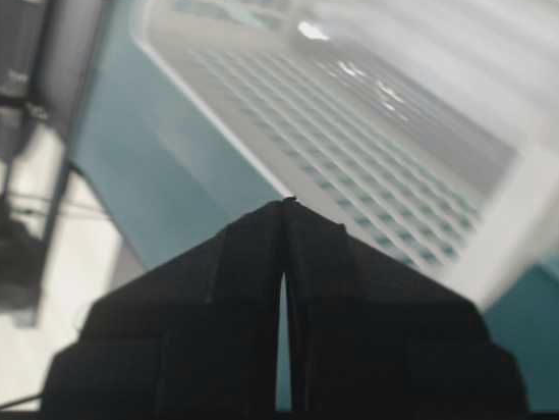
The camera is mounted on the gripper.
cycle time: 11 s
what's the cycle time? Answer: The cycle time is 11 s.
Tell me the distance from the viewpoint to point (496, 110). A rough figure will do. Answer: about 362 millimeters
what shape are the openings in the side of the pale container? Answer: Small, narrow slots in rows
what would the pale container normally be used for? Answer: Holding or storing small items
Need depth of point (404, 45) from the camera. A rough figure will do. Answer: about 406 millimeters
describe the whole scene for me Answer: A pale plastic basket with slotted sides sits on a blue-green surface, looking blurry. Dark gripper fingers come up from the bottom of the view. On the left, past the edge of the surface, there is a light floor with some dark objects and cables.
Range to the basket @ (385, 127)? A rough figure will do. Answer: about 407 millimeters
